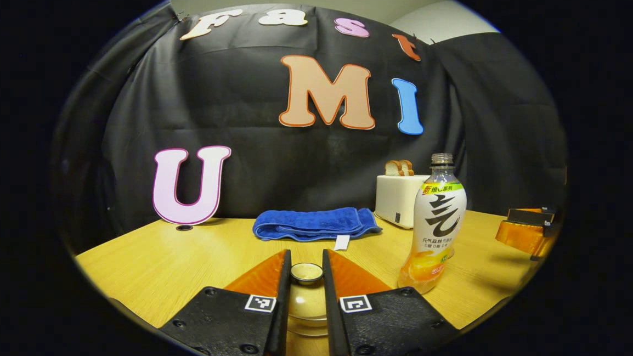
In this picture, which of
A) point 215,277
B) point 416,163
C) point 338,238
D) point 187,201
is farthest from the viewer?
point 416,163

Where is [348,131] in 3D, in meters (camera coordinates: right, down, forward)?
(0.106, -0.172, 0.549)

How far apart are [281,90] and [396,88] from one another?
451 millimetres

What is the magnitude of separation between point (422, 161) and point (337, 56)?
22.36 inches

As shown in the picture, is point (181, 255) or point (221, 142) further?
point (221, 142)

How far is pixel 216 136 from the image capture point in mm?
487

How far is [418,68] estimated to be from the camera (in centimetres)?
57.0

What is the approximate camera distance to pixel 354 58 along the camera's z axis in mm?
518

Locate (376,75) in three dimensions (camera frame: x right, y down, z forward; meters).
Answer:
(0.238, -0.445, 0.542)

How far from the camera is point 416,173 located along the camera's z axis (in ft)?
2.026

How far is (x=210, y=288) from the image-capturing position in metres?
0.065

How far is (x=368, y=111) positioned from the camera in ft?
1.801

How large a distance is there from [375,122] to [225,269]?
0.631 metres

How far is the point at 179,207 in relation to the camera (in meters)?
0.408

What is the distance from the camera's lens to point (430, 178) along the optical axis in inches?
6.48

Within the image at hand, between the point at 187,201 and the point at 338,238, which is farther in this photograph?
the point at 187,201

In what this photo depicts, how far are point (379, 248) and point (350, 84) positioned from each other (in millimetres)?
565
